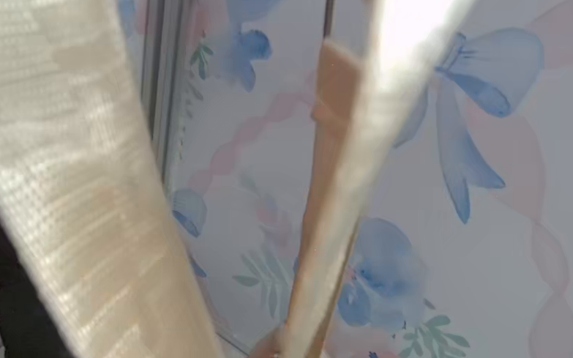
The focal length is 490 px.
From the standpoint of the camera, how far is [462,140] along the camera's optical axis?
44.8 cm

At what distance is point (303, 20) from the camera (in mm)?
491

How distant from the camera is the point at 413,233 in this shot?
1.626 feet

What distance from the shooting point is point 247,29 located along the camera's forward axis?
524 millimetres

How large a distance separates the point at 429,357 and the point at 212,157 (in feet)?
1.068

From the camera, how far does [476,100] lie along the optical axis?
433mm

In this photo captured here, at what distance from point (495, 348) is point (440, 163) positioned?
0.594ft

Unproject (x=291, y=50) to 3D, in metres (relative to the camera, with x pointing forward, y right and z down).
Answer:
(0.507, 0.002, -0.117)

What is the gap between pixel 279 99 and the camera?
1.738 ft

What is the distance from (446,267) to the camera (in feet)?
1.603

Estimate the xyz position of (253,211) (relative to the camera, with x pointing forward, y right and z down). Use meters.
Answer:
(0.592, -0.042, 0.039)

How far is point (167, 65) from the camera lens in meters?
0.563

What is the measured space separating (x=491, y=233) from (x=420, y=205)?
0.216 ft

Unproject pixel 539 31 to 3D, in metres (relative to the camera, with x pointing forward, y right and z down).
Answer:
(0.397, 0.186, -0.100)

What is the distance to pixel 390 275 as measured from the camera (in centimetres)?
52.3
